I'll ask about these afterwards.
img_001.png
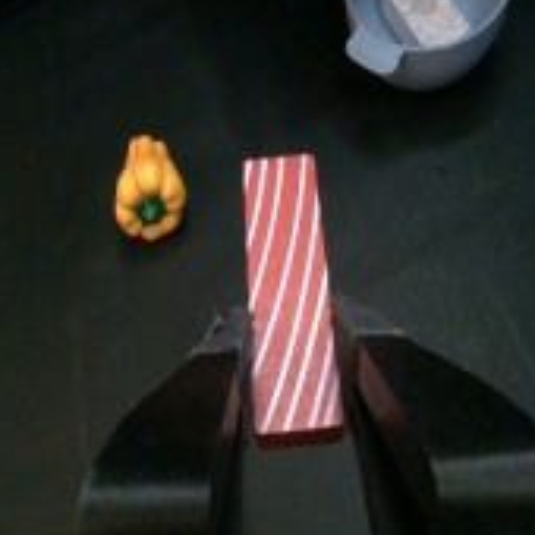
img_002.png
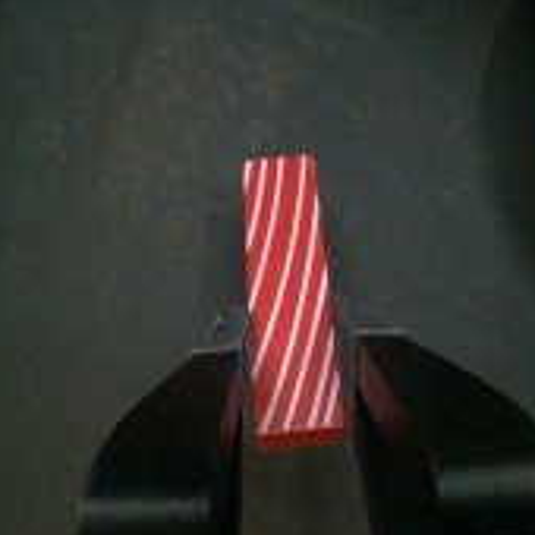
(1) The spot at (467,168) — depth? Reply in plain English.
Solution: Along the camera's viewing axis, the spot at (467,168) is 219 millimeters out.
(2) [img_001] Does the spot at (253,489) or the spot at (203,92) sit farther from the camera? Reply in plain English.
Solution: Comparing the spot at (253,489) with the spot at (203,92), the object at greater depth is the spot at (203,92).
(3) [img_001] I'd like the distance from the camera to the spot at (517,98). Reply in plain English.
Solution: By my estimate, the spot at (517,98) is 397 millimeters from the camera.
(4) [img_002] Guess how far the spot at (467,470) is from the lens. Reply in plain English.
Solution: In camera coordinates, the spot at (467,470) has a depth of 72 millimeters.
